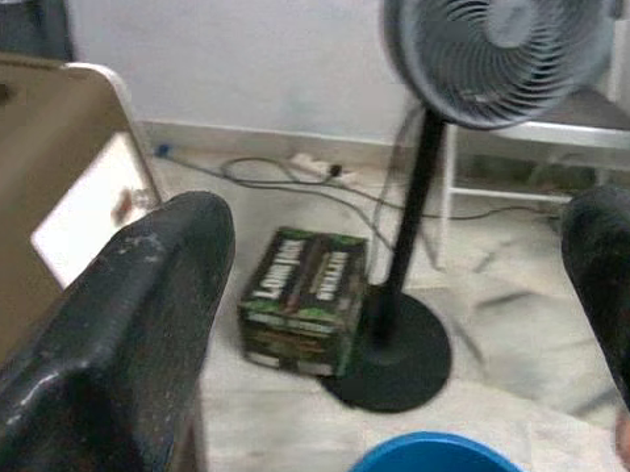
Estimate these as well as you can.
1. To approach the blue bucket at (413,455), should a gripper at the image's centre head left or right in the picture?
A. right
B. left
A
2. Does moving the blue bucket at (413,455) to the image centre require decreasing its x-coordinate?
A. yes
B. no
A
